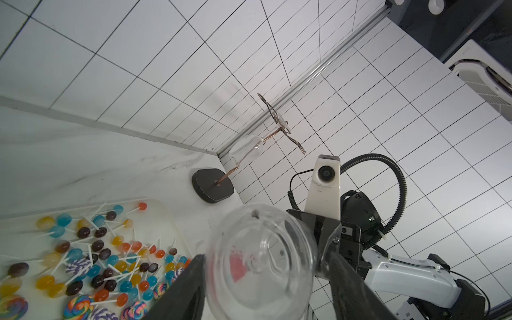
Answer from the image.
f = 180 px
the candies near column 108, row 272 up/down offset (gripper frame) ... down 16 cm
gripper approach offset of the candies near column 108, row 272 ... 10 cm
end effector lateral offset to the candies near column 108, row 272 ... left 22 cm
